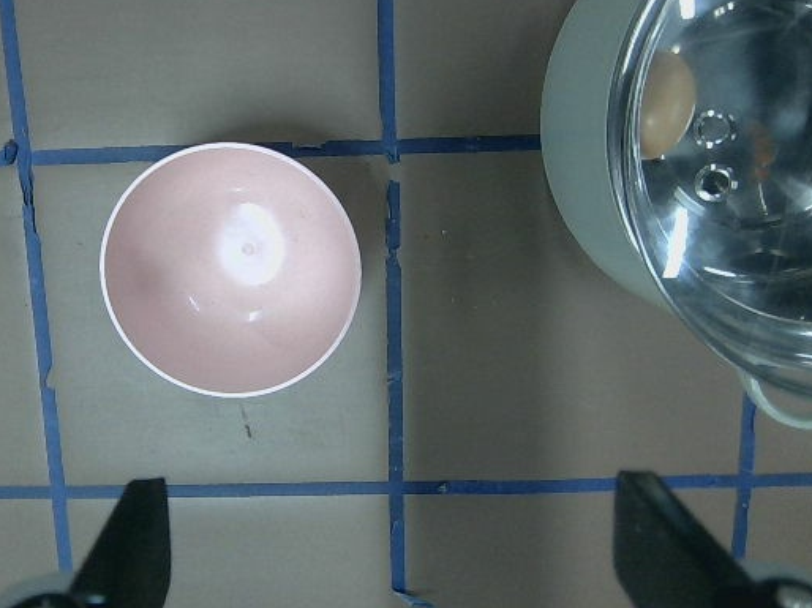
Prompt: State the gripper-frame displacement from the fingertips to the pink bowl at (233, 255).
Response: Left 75 mm / up 10 mm / forward 315 mm.

